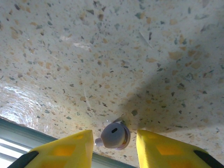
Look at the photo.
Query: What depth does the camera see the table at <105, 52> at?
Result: Its depth is about 6.4 centimetres.
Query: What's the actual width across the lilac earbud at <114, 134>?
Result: The lilac earbud at <114, 134>: about 1.8 centimetres.
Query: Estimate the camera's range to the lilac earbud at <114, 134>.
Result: It's roughly 8.3 centimetres from the lens.
